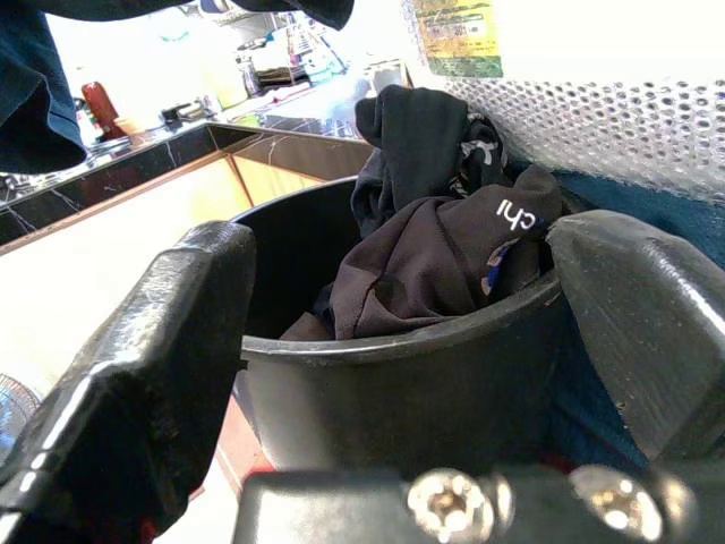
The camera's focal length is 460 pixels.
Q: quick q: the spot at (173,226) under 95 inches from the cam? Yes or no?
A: Yes
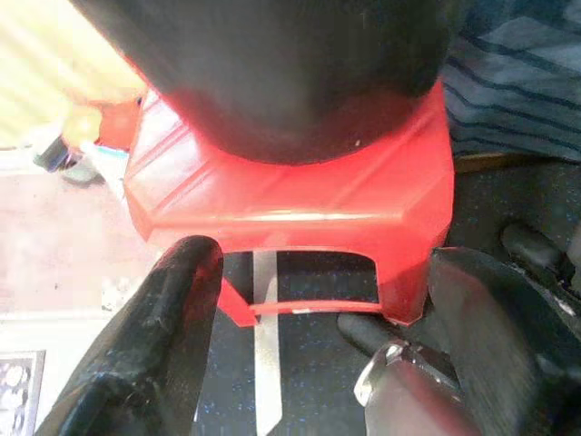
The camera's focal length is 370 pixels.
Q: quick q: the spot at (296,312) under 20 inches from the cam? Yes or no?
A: No
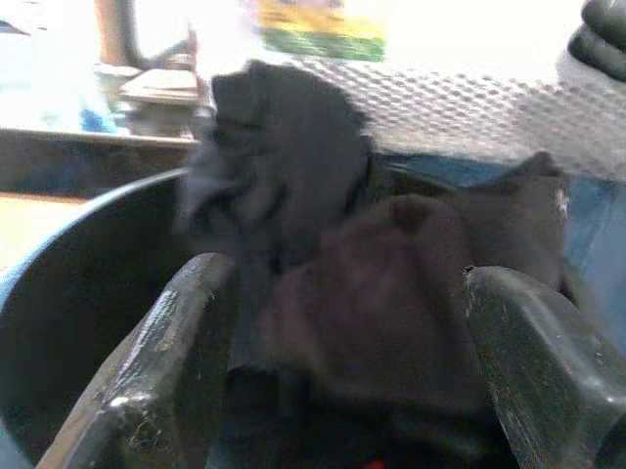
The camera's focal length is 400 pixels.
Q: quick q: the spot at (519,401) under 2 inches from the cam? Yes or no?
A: No
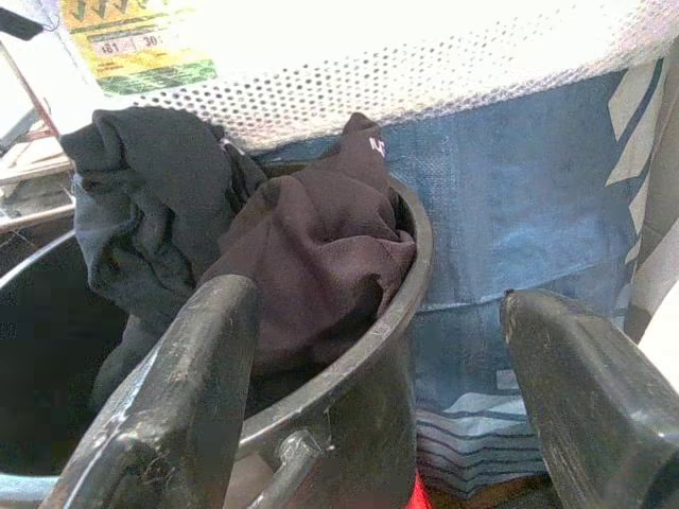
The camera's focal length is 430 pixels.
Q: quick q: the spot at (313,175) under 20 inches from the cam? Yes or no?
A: Yes
